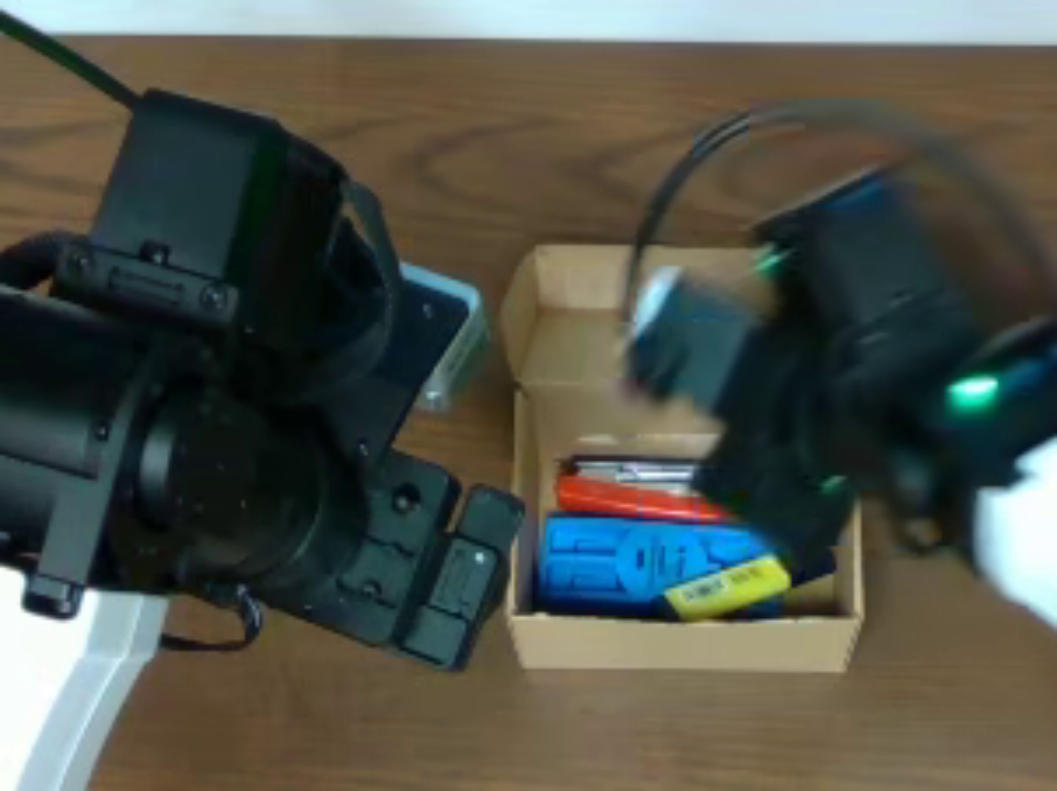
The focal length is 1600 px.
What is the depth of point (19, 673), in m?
0.364
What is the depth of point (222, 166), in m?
0.427
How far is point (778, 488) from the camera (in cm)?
71.6
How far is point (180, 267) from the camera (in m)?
0.426
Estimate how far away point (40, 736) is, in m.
0.376
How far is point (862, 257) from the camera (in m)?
0.588
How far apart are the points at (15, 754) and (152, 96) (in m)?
0.182
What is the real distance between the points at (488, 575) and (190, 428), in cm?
17.7
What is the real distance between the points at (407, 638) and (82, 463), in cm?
20.0
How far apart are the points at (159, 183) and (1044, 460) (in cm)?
28.7
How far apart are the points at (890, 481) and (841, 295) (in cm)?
8.5
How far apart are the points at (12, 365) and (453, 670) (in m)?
0.214
